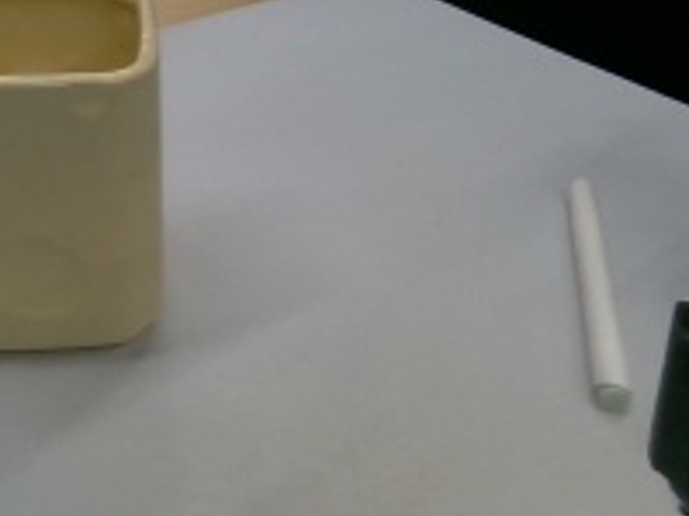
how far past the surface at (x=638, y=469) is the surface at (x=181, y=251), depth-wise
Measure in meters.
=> Approximately 0.055 metres
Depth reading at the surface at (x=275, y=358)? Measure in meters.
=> Approximately 0.282 metres
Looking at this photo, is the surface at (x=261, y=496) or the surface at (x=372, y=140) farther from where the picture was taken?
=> The surface at (x=372, y=140)
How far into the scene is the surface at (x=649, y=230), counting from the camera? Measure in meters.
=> Approximately 0.386 metres
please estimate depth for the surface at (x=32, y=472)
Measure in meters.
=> Approximately 0.226 metres
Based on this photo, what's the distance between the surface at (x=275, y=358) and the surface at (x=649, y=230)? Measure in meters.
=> Approximately 0.207 metres
